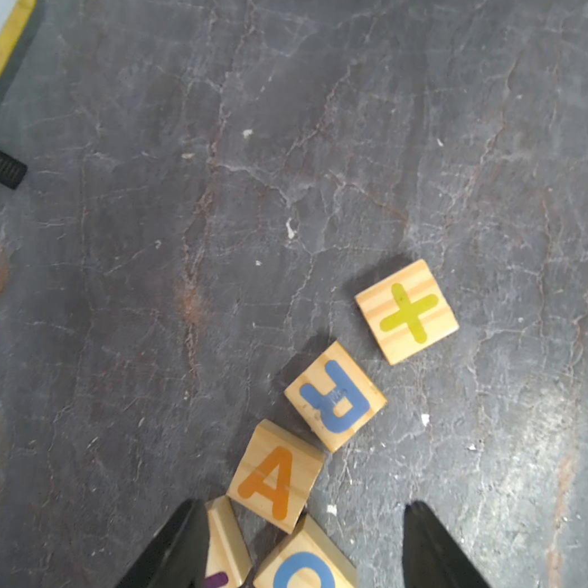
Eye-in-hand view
In a pixel editor, which arrow, left or right, would you hold to drag a marker placed on the yellow plus over to the cube at [306, 576]?
left
If horizontal pixel positions are counted from the image's left edge, is the yellow plus's value larger or smaller than the gripper's?
larger
